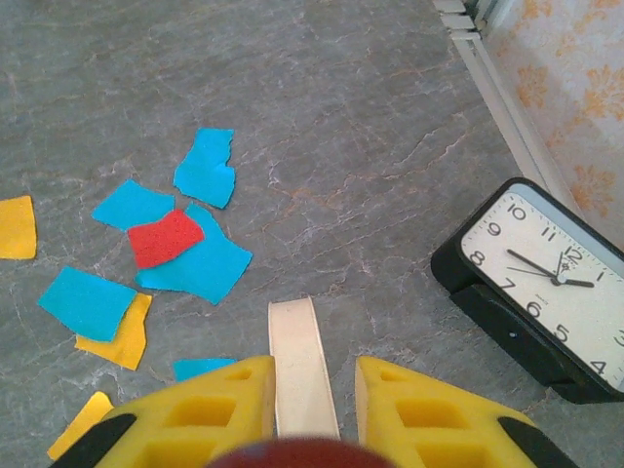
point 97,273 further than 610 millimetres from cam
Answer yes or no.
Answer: no
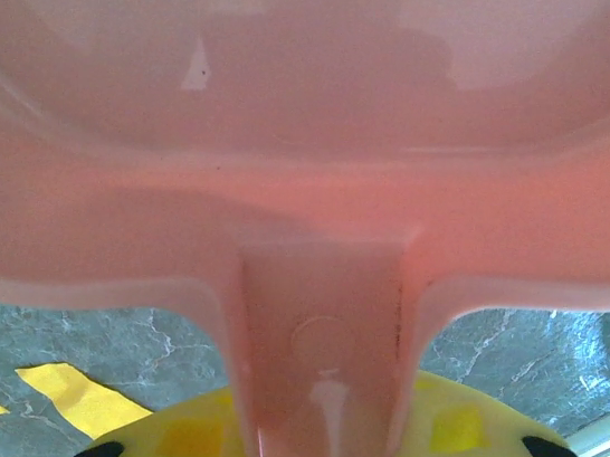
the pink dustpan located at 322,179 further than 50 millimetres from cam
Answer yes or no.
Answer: yes
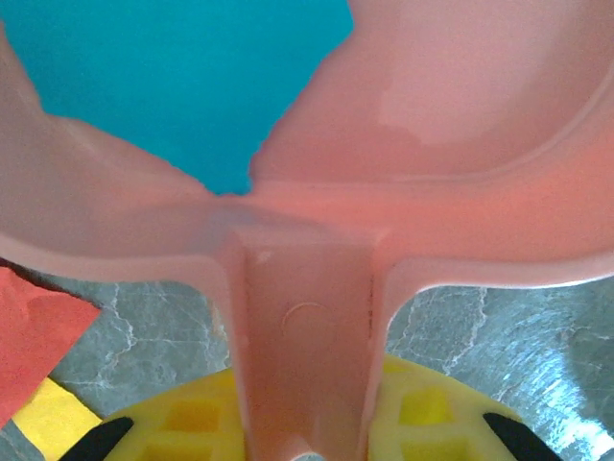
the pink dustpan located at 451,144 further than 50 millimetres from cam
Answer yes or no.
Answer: yes
